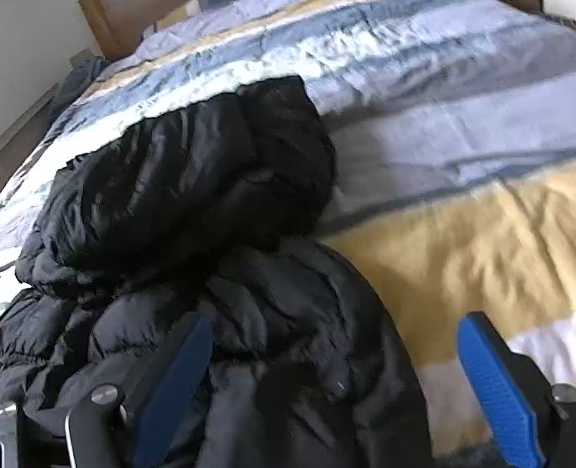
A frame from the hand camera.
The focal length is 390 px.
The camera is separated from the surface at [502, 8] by 71.4 cm.
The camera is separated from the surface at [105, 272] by 36.4 cm.
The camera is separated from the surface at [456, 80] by 53.2 cm.
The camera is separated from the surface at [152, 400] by 8.1 cm.
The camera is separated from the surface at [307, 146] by 43.1 cm.
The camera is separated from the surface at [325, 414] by 21.9 cm.
